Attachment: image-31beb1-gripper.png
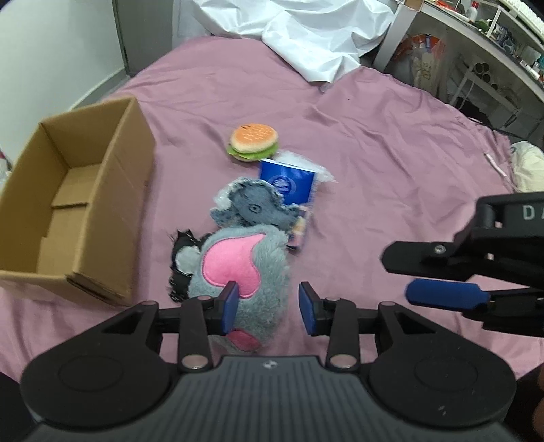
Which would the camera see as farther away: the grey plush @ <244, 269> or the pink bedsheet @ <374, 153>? the pink bedsheet
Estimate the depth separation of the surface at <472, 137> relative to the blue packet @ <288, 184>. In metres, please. approx. 0.182 meters
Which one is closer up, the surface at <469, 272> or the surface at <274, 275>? the surface at <469, 272>
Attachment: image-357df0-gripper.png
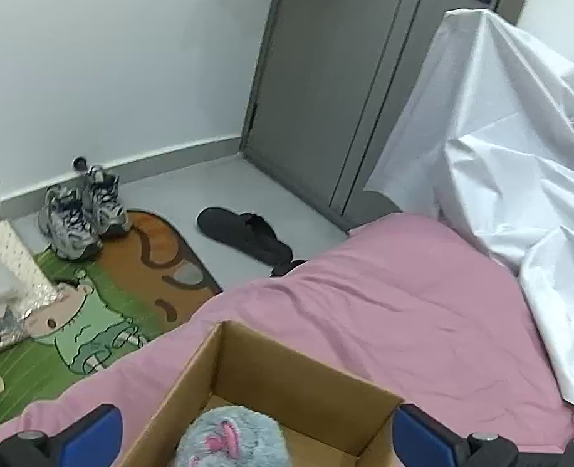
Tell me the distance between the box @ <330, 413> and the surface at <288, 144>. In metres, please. approx. 1.328 meters
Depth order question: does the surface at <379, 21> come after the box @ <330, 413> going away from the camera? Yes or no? yes
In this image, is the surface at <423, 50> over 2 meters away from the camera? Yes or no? no
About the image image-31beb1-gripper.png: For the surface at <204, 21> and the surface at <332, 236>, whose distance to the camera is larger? the surface at <204, 21>
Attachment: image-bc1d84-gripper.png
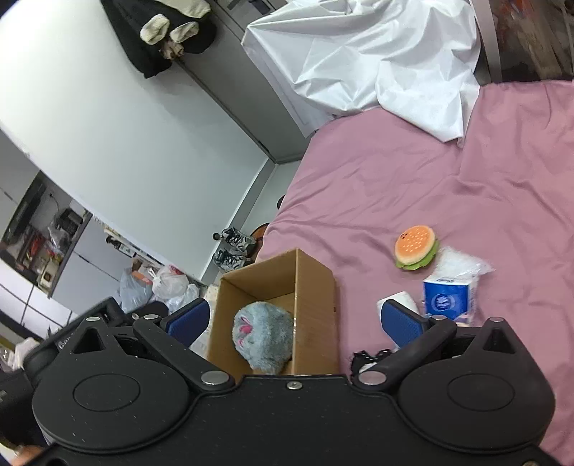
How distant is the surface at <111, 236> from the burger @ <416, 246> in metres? approx. 1.622 meters
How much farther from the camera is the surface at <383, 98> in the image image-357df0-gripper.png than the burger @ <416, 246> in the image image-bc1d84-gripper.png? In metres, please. 0.995 meters
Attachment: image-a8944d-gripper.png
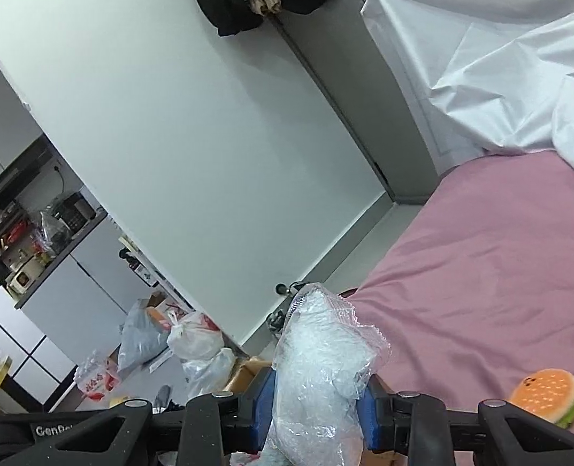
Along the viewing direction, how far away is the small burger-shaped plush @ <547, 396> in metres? approx. 0.216 meters
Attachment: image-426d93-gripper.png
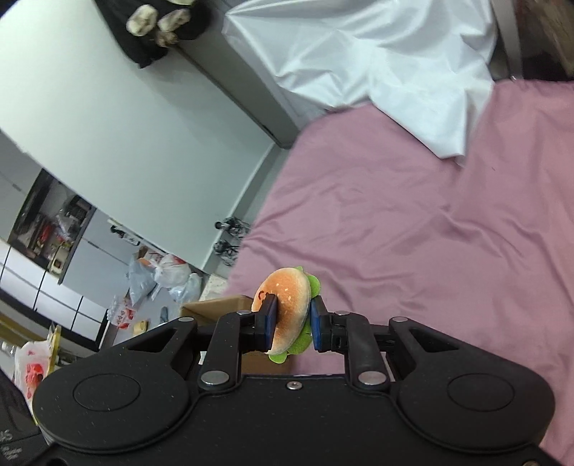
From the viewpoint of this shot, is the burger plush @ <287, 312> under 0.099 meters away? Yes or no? no
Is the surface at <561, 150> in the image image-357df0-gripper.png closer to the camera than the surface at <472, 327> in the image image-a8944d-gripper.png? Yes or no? no
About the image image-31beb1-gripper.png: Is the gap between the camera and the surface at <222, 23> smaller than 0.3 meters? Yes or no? no
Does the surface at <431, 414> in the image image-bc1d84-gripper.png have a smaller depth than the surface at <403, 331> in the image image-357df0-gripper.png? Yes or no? yes
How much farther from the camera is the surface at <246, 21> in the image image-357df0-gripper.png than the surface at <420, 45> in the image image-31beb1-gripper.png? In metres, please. 0.845 meters
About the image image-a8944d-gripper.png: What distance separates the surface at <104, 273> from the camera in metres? approx. 2.299 meters
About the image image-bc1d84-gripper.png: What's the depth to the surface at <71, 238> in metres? approx. 1.782 meters
